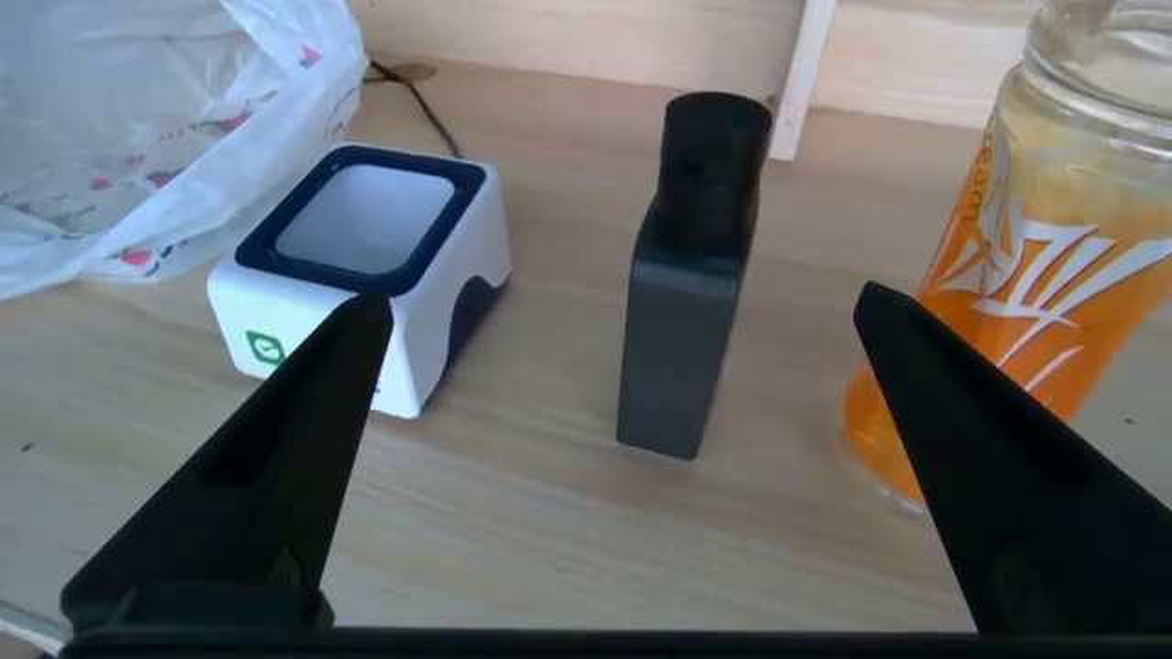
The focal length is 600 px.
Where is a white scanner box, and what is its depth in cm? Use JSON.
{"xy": [385, 226], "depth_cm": 26.7}
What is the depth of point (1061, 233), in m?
0.148
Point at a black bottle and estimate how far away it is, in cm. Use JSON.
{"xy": [693, 240], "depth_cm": 17.9}
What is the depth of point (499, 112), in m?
0.495
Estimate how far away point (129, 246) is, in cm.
32.3
